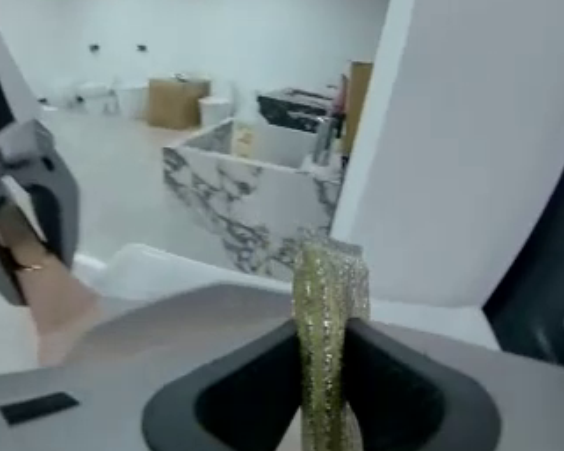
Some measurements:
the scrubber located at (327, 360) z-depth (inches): 3.7
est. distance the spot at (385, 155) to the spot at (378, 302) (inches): 6.9
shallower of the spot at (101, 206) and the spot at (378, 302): spot at (378, 302)
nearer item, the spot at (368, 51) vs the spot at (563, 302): spot at (563, 302)
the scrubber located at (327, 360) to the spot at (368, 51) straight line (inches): 153.8
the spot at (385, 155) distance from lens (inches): 9.9
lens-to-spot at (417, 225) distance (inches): 11.3
